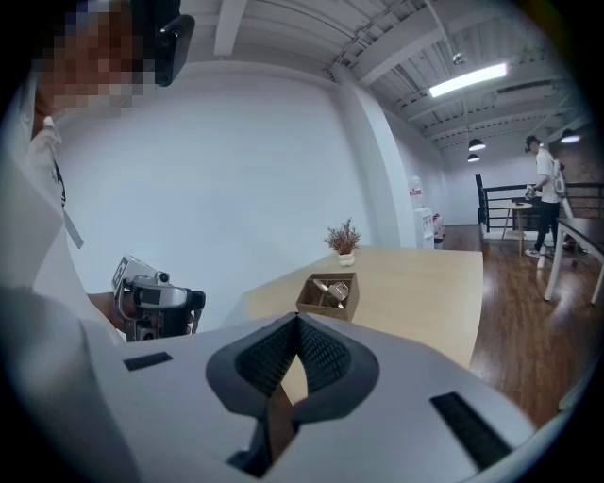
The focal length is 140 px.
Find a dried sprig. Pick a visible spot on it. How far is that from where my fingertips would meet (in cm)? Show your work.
Where the fingertips would meet: pixel (292, 310), depth ≈ 10.7 cm
Dried sprig: pixel (343, 239), depth ≈ 78.2 cm
Ahead = object depth - fingertip depth = 78.2 - 10.7 = 67.5 cm
Right of the fingertips ≈ 24.0 cm
Down from the fingertips ≈ -7.5 cm
Distance = √(ahead² + right² + down²) = √(67.5² + 24.0² + (-7.5)²) = 72.0 cm
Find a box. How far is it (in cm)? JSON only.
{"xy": [313, 301], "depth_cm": 55.4}
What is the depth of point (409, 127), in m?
2.165
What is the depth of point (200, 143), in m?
0.683
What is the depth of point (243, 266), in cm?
84.8
